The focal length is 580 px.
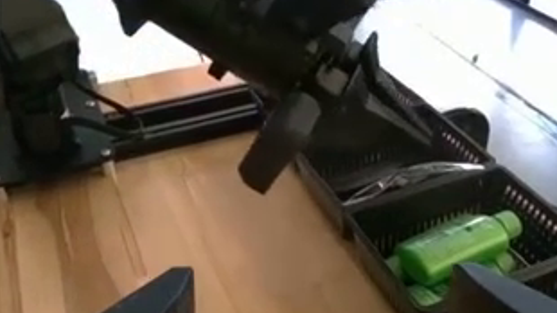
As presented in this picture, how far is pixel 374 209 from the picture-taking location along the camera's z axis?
0.466 meters

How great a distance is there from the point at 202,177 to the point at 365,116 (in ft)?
0.865

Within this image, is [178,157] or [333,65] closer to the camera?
[333,65]

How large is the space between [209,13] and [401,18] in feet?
9.494

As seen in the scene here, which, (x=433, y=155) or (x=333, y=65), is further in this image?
(x=433, y=155)

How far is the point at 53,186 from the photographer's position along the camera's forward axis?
0.581 meters

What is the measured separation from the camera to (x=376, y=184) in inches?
18.81

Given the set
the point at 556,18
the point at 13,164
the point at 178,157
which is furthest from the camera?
the point at 556,18

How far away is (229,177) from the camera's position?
587 mm

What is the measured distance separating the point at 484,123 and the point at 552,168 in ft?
5.101

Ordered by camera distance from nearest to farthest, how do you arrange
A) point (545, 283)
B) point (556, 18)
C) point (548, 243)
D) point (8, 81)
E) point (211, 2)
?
1. point (211, 2)
2. point (545, 283)
3. point (548, 243)
4. point (8, 81)
5. point (556, 18)

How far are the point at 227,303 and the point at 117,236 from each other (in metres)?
0.130

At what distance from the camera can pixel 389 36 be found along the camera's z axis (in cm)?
290.4

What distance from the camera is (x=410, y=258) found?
0.429 m

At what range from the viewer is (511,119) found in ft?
7.423

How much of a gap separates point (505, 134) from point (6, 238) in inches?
78.50

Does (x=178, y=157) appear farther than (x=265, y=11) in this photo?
Yes

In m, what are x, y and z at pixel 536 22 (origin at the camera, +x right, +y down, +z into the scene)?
(1.320, -0.682, 3.011)

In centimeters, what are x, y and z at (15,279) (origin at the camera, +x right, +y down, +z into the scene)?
(-21.8, 10.2, 47.7)

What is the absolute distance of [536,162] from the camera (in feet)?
6.629

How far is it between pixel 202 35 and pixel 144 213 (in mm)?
245

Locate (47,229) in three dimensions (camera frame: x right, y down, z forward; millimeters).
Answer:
(-210, 67, 527)

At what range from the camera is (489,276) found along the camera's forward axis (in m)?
0.098
